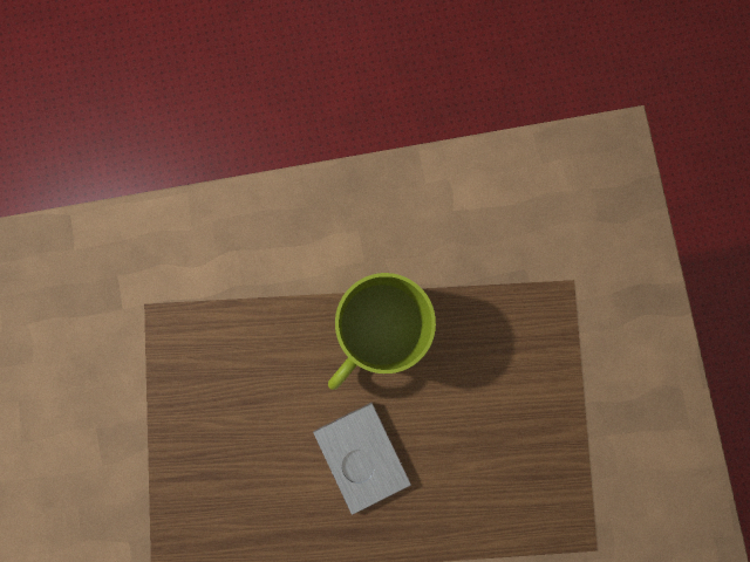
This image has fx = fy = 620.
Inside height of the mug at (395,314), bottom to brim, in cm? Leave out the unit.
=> 8.4
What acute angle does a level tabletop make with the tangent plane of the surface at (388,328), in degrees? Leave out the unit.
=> 0
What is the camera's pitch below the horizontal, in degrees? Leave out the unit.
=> 85
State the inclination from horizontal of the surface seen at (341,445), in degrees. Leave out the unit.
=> 0
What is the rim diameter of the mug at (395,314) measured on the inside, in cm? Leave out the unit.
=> 7.8
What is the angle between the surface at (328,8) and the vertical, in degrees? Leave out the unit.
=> 90
